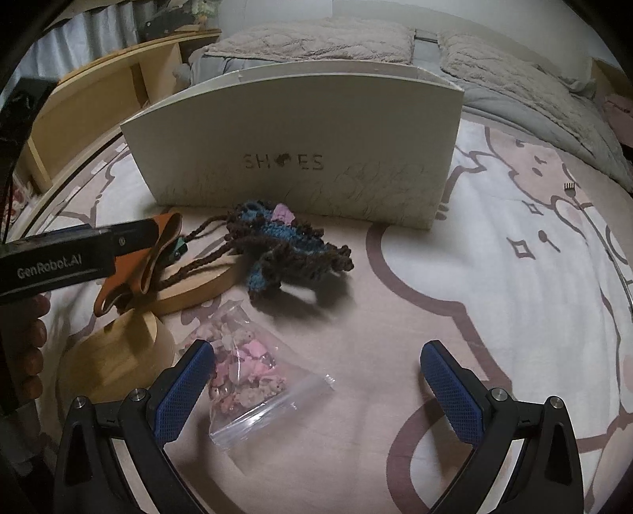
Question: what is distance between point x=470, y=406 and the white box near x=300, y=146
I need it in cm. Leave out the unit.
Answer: 17.1

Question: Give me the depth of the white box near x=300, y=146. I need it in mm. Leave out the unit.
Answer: 152

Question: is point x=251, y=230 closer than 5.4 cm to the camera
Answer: no

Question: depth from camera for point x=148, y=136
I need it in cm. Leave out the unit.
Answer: 16.0

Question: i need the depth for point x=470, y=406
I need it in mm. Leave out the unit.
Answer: 60

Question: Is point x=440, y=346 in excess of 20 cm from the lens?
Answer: no

